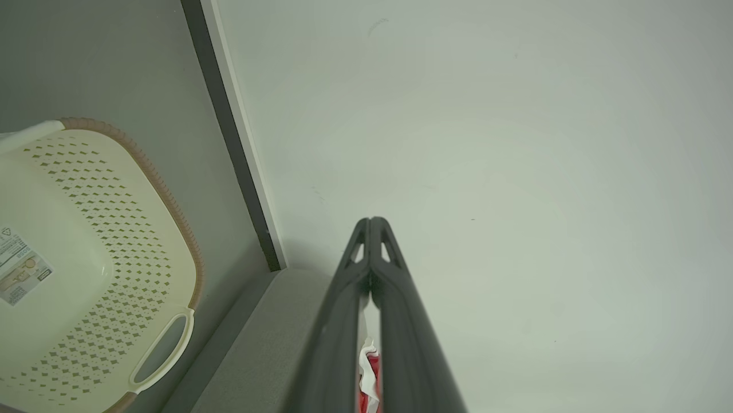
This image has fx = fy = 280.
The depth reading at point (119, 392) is 10.8 in.
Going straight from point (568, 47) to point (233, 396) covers 27.9 in.
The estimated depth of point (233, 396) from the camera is 17.8 in.
